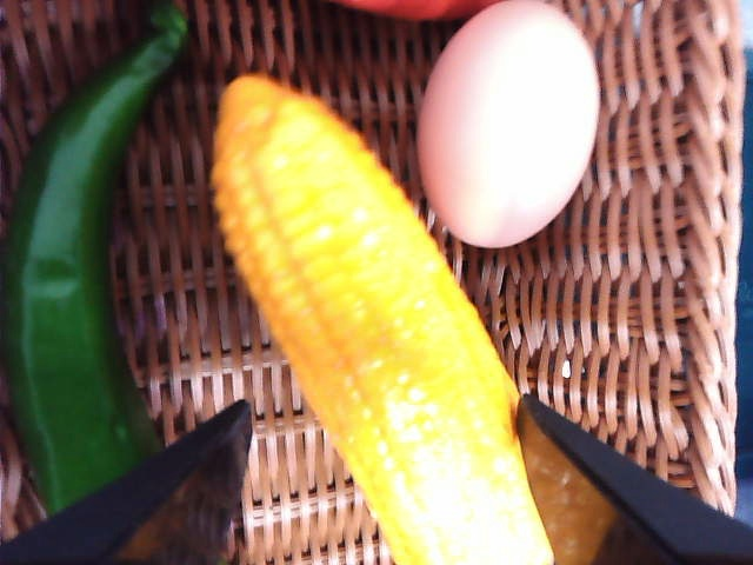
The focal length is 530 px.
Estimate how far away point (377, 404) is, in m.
0.110
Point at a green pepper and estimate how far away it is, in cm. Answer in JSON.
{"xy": [59, 306], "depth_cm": 11.2}
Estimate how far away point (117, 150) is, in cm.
12.1
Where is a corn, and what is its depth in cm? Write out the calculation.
Position in the image: (377, 354)
Endpoints: (295, 375), (458, 287)
Apparent size = √((458 − 295)² + (375 − 287)²) = 185 px
True size ≈ 4.1 cm
Distance from the camera = focal length × true size ÷ apparent size = 530 × 4.1 ÷ 185 = 11.7 cm
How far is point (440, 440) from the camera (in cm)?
10.9
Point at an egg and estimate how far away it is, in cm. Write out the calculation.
Position in the image: (508, 124)
Endpoints: (418, 124), (597, 124)
Apparent size = 597 − 418 = 179 px
True size ≈ 4.5 cm
Distance from the camera = focal length × true size ÷ apparent size = 530 × 4.5 ÷ 179 = 13.3 cm
